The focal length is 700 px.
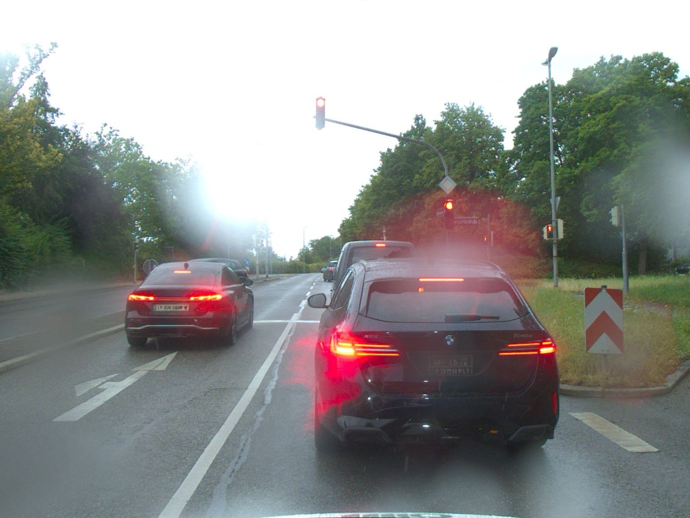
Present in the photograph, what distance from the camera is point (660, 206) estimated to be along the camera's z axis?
2145 centimetres

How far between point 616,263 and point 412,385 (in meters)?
49.5

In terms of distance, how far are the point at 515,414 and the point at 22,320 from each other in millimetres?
16484

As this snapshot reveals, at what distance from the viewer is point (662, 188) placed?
2059cm

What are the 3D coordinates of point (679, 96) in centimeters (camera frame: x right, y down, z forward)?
(2065, -954, 4241)

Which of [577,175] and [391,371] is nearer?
[391,371]

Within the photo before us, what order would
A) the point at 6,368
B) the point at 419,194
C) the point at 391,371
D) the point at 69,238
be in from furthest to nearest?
the point at 419,194
the point at 69,238
the point at 6,368
the point at 391,371

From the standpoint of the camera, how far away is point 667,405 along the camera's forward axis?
282 inches

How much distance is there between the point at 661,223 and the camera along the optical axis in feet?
69.1

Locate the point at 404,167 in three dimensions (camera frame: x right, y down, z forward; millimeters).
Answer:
(5687, -8372, 66447)

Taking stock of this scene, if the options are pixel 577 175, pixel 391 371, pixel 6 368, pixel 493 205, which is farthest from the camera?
pixel 493 205

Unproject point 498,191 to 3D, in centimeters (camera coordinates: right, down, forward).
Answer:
(1325, -556, 5976)

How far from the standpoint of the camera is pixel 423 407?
473 cm

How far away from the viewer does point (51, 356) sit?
1096 centimetres

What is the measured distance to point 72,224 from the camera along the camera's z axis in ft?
133

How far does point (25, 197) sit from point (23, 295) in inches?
345

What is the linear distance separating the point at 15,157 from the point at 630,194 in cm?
2461

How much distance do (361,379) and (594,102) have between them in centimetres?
4533

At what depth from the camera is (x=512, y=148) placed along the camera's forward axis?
5330cm

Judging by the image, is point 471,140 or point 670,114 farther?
point 471,140

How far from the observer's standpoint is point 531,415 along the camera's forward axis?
4838 millimetres

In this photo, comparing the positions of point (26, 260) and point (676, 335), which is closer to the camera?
point (676, 335)

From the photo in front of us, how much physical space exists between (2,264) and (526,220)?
114 ft
